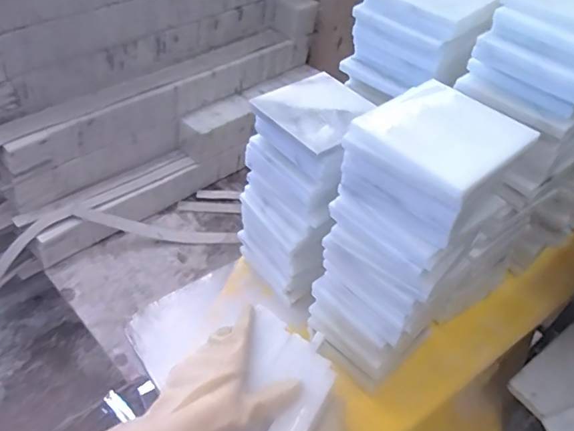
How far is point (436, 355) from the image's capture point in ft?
1.985

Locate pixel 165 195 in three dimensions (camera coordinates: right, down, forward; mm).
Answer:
(-361, -61, 1494)

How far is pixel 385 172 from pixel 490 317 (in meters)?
0.376

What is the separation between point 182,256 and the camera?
55.09 inches

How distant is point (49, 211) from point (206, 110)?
0.524 metres

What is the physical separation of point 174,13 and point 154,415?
1273 millimetres

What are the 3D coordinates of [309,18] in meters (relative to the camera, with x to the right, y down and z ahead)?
(0.076, -0.672, 1.701)

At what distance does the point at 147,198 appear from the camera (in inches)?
57.43

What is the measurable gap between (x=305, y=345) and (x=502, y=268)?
288 millimetres

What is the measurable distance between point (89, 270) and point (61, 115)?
15.70 inches

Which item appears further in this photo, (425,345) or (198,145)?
(198,145)

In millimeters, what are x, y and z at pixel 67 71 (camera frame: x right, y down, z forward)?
(-563, -371, 1302)

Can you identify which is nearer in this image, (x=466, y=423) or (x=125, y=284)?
(x=466, y=423)

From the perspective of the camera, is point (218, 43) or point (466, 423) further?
point (218, 43)

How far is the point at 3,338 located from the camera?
1.460m

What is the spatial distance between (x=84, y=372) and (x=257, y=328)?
110.9cm

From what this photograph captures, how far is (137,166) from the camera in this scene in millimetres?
1456

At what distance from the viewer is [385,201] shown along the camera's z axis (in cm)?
38.6

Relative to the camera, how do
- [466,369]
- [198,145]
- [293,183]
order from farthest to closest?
[198,145]
[466,369]
[293,183]

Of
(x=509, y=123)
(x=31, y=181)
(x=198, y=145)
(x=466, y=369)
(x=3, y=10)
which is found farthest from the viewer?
(x=198, y=145)

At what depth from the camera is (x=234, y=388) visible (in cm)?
43.2

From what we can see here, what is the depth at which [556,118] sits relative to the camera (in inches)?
15.32

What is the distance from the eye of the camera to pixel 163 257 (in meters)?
1.392
